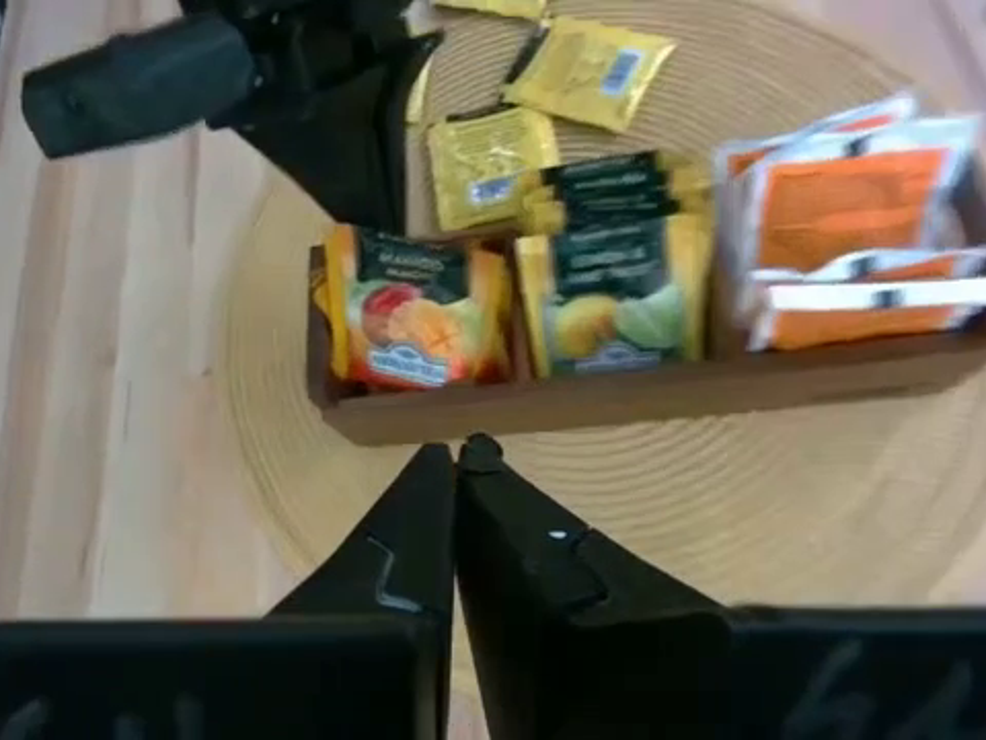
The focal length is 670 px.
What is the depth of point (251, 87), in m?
0.168
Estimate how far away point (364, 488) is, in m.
0.311
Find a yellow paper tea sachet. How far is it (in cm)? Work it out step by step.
Pixel: (582, 81)
Opposite edges: (523, 52), (648, 86)
Apparent span = √((648 − 523)² + (86 − 52)²) = 130 px
Physical span ≈ 7.2 cm
Distance = focal length × physical span / apparent span = 670 × 7.2 / 130 = 37.1 cm
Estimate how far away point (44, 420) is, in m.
0.379
